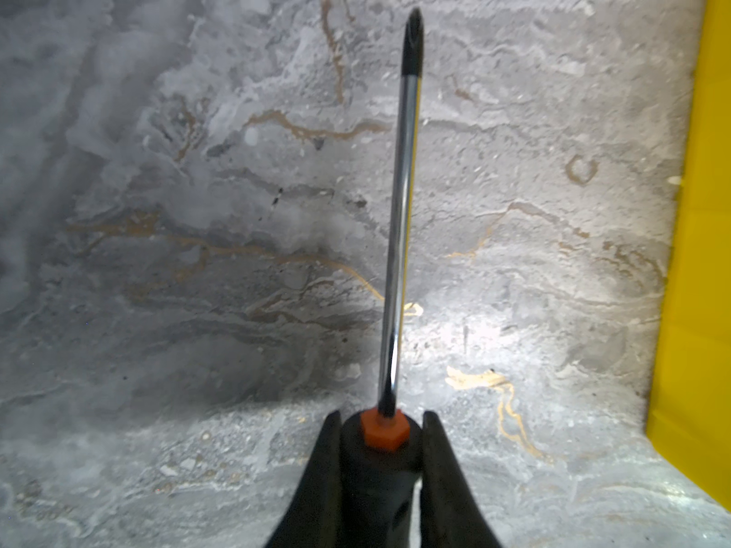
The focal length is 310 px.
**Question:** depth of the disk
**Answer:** No disk in view, so I can't say.

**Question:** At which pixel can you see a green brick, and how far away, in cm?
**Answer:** I can't see the green brick here.

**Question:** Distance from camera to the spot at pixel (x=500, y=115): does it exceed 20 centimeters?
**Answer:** No

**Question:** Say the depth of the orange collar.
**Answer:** Approx. 8.2 centimeters

